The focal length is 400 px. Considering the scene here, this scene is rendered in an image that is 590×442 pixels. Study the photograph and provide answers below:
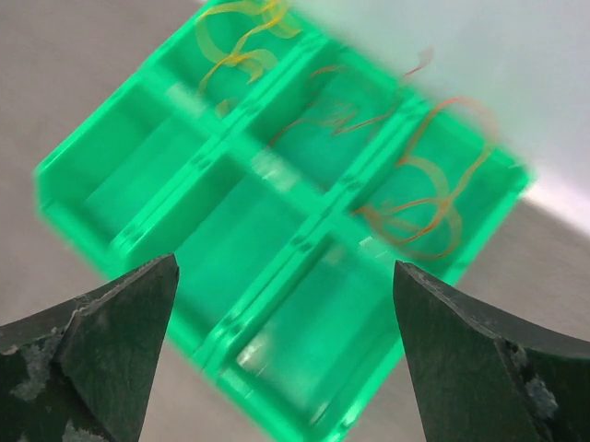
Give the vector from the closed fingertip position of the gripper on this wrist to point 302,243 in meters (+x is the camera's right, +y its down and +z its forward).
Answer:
(0.011, 0.002, 0.197)

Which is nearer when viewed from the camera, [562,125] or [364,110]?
[562,125]

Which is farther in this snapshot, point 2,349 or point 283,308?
point 283,308

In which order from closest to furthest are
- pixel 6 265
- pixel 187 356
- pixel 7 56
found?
pixel 187 356 → pixel 6 265 → pixel 7 56

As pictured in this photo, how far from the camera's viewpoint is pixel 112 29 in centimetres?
51.1

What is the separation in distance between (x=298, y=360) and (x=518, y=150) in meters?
0.317

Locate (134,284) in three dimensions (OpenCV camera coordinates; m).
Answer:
(-0.045, 0.018, 0.111)

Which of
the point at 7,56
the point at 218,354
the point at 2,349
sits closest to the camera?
the point at 2,349

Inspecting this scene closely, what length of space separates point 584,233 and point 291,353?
0.331m

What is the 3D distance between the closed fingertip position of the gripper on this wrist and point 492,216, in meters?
0.265

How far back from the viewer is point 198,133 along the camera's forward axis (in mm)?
393

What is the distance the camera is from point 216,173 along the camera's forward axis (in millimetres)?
387

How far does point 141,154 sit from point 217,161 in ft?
0.454

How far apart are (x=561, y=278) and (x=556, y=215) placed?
6.7 cm

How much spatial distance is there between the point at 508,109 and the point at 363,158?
15.6 centimetres

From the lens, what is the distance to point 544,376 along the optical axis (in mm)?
62

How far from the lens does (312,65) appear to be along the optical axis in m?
0.406

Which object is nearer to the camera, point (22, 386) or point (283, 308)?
point (22, 386)

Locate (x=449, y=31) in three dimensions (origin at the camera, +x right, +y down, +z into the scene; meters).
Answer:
(0.138, -0.170, 0.358)

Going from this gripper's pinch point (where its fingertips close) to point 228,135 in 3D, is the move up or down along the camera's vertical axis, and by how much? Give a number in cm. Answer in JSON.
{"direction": "up", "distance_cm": 9.8}

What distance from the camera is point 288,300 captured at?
409 millimetres

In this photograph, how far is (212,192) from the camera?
40.8 cm

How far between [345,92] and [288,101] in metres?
0.086

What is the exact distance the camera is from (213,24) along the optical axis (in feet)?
1.413

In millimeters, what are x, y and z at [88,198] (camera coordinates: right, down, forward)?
(-233, -25, 444)

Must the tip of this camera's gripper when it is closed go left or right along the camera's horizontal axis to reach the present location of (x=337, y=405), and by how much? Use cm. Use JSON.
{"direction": "right", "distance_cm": 4.2}

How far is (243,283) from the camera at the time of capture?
41.6cm
